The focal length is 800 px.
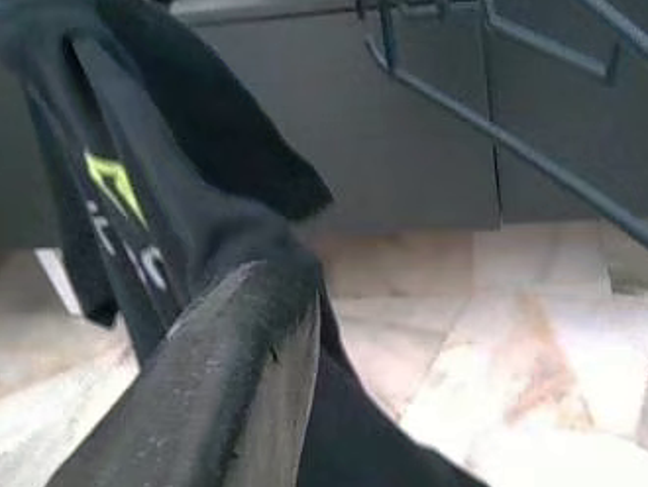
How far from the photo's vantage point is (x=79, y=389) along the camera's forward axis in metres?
1.308

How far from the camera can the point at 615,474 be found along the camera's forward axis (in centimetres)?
94.6

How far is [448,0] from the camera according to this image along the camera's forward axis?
85.1 cm

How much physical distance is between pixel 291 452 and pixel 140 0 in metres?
0.301

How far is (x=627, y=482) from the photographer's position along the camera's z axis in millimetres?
935

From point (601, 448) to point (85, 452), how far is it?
1015mm

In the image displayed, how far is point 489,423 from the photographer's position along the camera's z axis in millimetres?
1054

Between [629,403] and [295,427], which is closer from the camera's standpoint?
[295,427]

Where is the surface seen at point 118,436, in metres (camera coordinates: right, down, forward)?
(-0.016, 0.015, 0.067)

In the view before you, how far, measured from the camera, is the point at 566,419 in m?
1.028

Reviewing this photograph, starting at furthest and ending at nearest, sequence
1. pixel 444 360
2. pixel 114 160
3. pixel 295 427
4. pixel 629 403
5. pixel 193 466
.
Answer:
pixel 444 360 → pixel 629 403 → pixel 114 160 → pixel 295 427 → pixel 193 466

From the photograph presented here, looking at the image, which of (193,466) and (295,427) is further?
(295,427)

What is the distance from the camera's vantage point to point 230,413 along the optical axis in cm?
6.7

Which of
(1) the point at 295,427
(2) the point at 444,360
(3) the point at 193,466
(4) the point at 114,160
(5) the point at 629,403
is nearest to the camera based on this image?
(3) the point at 193,466

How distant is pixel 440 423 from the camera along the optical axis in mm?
1075

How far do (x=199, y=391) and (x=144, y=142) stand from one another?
9.96 inches

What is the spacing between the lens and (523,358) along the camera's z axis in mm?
1126

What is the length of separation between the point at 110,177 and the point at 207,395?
0.293m

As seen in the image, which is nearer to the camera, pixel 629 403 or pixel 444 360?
pixel 629 403

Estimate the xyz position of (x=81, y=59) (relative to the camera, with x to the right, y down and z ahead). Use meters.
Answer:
(-0.092, -0.071, 0.327)

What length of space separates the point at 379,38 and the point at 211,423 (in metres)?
0.871

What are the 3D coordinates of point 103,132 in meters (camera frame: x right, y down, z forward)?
(-0.088, -0.045, 0.343)

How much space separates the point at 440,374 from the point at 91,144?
86.7 centimetres
